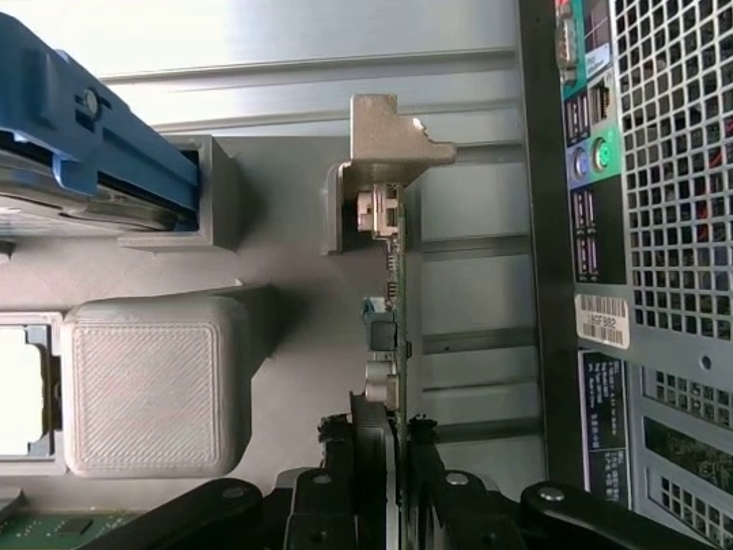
the tray at <275, 305> distance from lens - 9 inches.
sensor-to-point <732, 440> distance - 6 inches.
depth to point <295, 55> - 9 inches.
